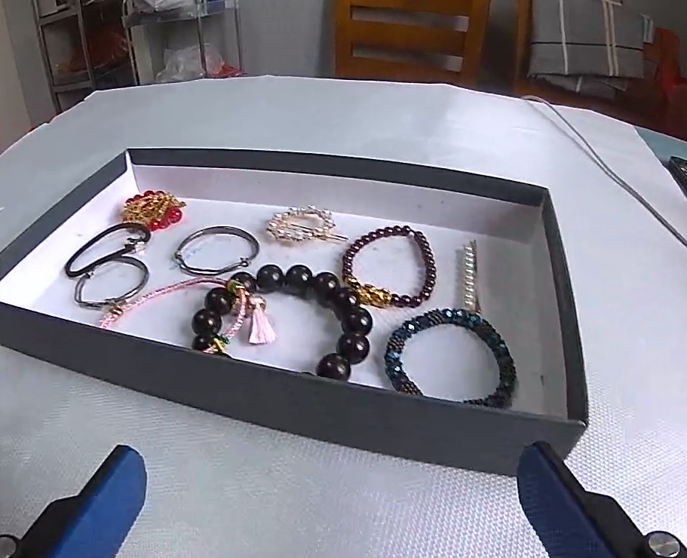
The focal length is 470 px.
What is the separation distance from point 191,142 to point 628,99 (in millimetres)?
1033

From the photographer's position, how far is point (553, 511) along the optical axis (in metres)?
0.08

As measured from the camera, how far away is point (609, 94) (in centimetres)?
94.0

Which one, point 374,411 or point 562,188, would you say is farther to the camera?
point 562,188

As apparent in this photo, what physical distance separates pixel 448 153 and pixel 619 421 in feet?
0.91

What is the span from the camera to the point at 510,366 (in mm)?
195

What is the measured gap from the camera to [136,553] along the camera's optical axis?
13.3 cm

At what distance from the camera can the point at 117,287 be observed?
0.25 metres

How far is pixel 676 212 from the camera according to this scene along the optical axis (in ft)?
1.08

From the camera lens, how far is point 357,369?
7.88 inches

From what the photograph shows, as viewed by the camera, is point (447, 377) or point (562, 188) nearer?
point (447, 377)

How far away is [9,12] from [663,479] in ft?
9.22

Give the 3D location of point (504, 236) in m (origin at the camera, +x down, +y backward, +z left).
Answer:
(-0.028, -0.280, -0.101)

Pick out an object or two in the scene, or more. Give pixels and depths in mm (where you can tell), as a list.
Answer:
- large black bead bracelet [292,310]
- teal bead bracelet [450,356]
- dark red bead bracelet [390,270]
- pearl clip [302,225]: 292 mm
- dark grey tray [286,406]: 163 mm
- thin cable [672,234]

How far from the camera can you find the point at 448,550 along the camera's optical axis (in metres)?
0.14

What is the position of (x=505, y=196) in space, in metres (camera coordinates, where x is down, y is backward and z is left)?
(-0.051, -0.266, -0.098)

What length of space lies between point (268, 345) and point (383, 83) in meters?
0.46

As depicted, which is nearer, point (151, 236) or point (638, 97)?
point (151, 236)
